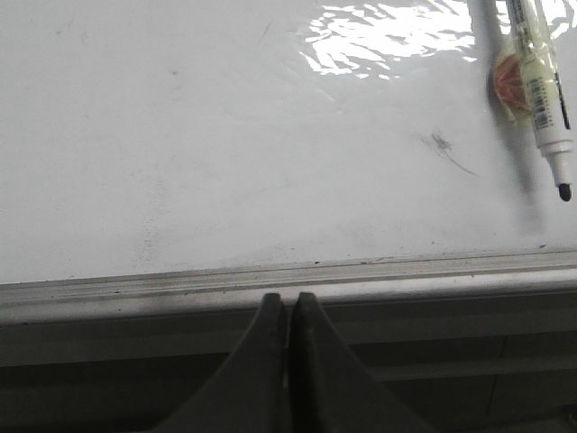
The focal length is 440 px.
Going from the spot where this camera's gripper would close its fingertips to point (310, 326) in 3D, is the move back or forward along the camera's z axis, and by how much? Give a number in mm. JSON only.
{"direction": "back", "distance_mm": 24}

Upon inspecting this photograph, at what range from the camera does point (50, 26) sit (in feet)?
0.793

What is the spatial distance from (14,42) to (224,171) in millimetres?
134

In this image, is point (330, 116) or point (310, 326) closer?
point (310, 326)

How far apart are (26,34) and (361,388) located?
0.257 m

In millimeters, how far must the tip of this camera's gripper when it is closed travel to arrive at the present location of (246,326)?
98

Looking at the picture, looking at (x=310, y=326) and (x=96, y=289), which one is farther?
(x=96, y=289)

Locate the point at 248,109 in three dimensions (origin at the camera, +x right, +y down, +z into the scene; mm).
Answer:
(-21, -47, 232)

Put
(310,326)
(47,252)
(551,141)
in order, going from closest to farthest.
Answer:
(310,326), (551,141), (47,252)

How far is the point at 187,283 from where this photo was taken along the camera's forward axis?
21.7 centimetres

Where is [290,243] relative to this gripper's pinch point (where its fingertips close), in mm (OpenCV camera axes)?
(1, -11, 104)

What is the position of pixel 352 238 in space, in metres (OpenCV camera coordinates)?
(0.031, 0.020, 0.220)

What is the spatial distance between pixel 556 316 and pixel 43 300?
241 millimetres

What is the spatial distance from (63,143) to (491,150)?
0.717 ft

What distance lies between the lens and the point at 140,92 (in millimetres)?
235

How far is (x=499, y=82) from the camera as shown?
225 mm

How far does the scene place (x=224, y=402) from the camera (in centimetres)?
6.7

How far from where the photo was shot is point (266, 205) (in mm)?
224

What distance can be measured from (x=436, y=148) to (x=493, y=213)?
0.042 metres

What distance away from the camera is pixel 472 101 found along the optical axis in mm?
229

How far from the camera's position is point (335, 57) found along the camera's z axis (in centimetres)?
23.5

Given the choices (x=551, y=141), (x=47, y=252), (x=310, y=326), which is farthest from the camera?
(x=47, y=252)

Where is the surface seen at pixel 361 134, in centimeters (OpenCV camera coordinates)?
(3.7, -3.3, 22.8)

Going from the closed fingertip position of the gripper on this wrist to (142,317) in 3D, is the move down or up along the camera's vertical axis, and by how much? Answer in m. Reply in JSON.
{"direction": "down", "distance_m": 0.021}

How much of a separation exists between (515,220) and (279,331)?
0.171 metres

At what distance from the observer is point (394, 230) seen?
22.0 centimetres
